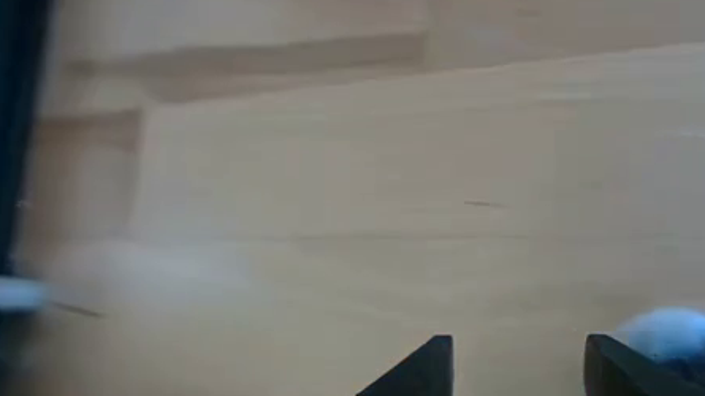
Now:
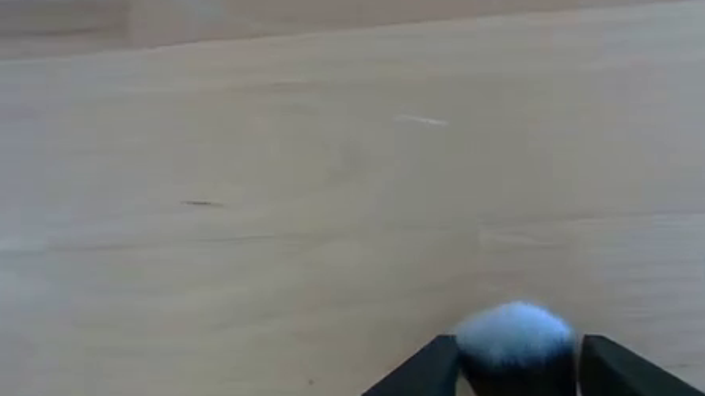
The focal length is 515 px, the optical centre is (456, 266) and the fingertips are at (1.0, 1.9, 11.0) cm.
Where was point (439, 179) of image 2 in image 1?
[698, 192]
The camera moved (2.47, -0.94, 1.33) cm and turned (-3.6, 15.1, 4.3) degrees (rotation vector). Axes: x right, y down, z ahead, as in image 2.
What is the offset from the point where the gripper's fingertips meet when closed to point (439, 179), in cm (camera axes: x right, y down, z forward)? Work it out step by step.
Match in image 1: (698, 192)
Lens distortion: small
With the camera's turn undone = (698, 192) rotated by (3.6, -15.1, -4.3) degrees = (543, 154)
Parallax in x = 543 − 439 = 104 px
Pixels from centre = 543 − 456 = 87 px
Depth = (focal length × move right − pixels from centre × move ahead) / parallax = (515 × 2.47 − 87 × 1.33) / 104 = (1272.05 − 115.71) / 104 = 1156.34 / 104 = 11.1 cm
Right of the camera = (x − centre x) × depth / focal length = (439 − 456) × 11.1 / 515 = -0.4 cm
Down from the camera = (y − centre y) × depth / focal length = (179 − 266) × 11.1 / 515 = -1.9 cm
Offset = (right, down, depth) − fingertips = (-0.4, -1.9, 11.1) − (1.0, 1.9, 11.0) = (-1.4, -3.8, 0.1) cm
Between the fingers? no
